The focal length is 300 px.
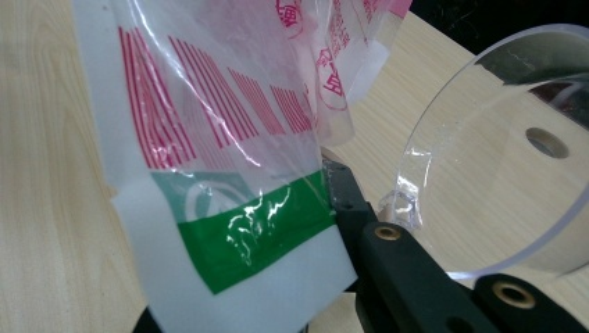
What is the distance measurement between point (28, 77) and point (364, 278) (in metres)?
0.359

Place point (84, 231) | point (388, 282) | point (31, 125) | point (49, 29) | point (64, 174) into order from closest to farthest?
point (388, 282) < point (84, 231) < point (64, 174) < point (31, 125) < point (49, 29)

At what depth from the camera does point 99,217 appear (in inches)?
8.34

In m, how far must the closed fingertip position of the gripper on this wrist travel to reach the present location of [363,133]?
0.210

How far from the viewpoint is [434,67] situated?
419 mm

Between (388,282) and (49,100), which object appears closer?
(388,282)

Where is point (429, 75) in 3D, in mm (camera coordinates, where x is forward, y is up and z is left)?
(403, 122, -182)

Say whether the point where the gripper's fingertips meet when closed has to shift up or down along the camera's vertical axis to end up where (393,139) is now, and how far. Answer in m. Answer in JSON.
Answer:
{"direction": "up", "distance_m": 0.034}

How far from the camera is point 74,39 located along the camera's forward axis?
0.329 metres

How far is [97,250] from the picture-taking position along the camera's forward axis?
0.650 feet

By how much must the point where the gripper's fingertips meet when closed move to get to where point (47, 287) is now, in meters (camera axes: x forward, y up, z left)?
(0.068, -0.067, 0.157)

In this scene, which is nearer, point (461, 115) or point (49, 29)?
point (461, 115)

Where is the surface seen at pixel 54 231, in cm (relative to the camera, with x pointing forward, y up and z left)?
(20.1, -4.4, 16.0)

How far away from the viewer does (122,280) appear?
18.9cm

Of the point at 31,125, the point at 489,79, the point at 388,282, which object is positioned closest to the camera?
the point at 388,282

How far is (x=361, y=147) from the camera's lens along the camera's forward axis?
29.7 centimetres

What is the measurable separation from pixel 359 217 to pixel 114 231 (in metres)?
0.191

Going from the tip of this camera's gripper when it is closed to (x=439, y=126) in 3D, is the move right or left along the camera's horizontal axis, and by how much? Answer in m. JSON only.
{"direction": "right", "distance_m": 0.053}

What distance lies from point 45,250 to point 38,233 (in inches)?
0.57

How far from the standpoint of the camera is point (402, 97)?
1.180 ft

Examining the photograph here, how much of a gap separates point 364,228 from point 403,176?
66mm

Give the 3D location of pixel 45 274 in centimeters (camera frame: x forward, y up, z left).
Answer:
(18.4, -6.7, 15.3)

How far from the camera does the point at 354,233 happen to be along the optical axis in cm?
8.1

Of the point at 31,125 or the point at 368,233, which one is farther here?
the point at 31,125

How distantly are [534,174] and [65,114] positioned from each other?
45.9 cm

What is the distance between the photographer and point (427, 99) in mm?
367
